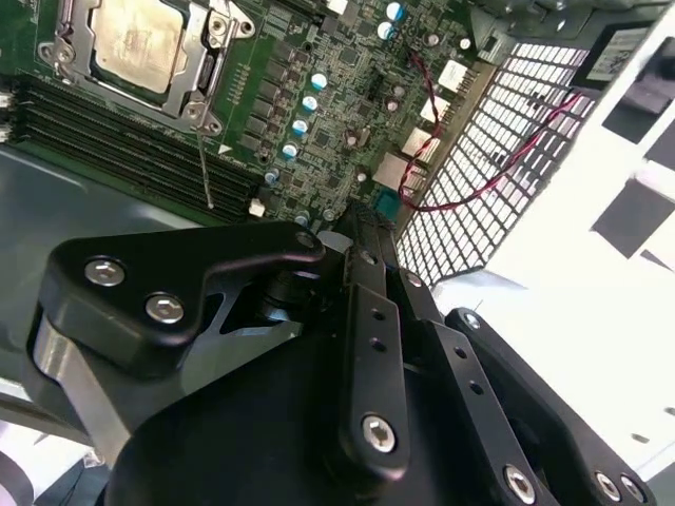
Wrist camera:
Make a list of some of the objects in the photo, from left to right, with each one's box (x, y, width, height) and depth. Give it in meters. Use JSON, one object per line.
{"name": "green motherboard", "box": [0, 0, 476, 231], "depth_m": 0.232}
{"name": "blue and white capacitor", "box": [264, 168, 15, 18], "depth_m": 0.243}
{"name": "blue and white capacitor", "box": [282, 142, 16, 17], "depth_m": 0.235}
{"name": "blue and white capacitor", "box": [292, 119, 16, 17], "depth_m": 0.228}
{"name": "blue and white capacitor", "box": [294, 211, 16, 16], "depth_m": 0.256}
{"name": "blue and white capacitor", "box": [302, 96, 17, 16], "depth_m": 0.222}
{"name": "blue and white capacitor", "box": [310, 73, 18, 18], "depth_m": 0.217}
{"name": "blue and white capacitor", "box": [377, 21, 17, 19], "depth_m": 0.204}

